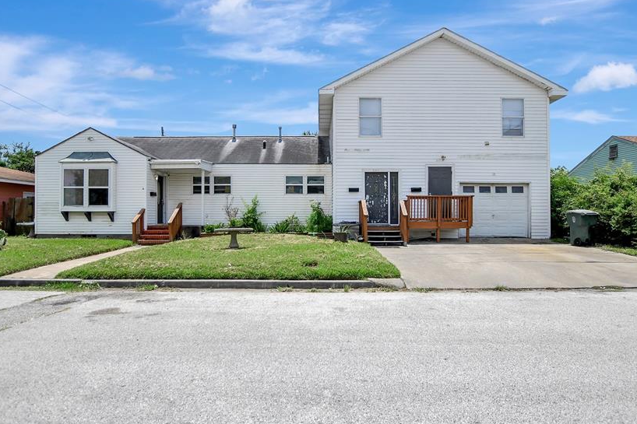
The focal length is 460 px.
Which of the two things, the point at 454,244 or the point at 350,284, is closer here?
the point at 350,284

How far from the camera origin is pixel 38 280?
8817 millimetres

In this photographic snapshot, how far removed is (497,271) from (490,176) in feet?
27.0

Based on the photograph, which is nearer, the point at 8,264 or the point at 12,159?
the point at 8,264

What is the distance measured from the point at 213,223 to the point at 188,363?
49.0 ft

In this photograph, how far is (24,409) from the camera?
10.9 ft

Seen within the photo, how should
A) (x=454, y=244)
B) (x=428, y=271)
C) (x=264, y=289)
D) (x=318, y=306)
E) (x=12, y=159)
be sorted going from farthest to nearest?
1. (x=12, y=159)
2. (x=454, y=244)
3. (x=428, y=271)
4. (x=264, y=289)
5. (x=318, y=306)

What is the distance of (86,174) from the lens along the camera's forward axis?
56.9 feet

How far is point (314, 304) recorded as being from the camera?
22.7ft

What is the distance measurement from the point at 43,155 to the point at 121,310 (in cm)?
1387

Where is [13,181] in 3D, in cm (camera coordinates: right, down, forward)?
(-1405, -140, 2116)

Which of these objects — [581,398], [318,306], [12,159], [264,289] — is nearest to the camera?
[581,398]

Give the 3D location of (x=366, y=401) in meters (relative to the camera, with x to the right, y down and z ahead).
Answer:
(0.36, 1.43, 3.47)

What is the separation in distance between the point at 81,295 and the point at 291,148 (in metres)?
14.3

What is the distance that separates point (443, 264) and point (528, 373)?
6.87 m

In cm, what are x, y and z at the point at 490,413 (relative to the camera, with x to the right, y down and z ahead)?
(122, 143, 327)

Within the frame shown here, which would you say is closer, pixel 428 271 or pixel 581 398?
pixel 581 398

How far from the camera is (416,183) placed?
672 inches

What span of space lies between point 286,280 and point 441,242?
28.4ft

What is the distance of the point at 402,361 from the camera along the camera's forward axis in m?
4.34

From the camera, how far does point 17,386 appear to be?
146 inches

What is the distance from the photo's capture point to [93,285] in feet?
28.1

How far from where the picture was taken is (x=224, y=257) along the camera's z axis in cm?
1051
